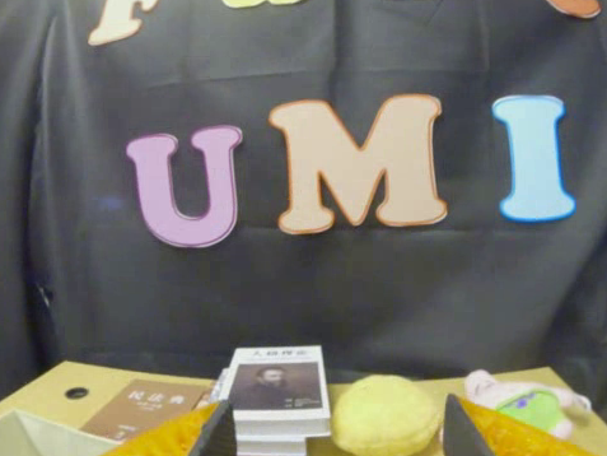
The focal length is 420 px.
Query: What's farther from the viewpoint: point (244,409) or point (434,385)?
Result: Point (434,385)
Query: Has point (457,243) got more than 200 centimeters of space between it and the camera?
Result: No
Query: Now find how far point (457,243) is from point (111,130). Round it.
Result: Approximately 94 centimeters
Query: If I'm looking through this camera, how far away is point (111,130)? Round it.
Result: Approximately 102 centimeters
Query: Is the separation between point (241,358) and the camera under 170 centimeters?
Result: Yes
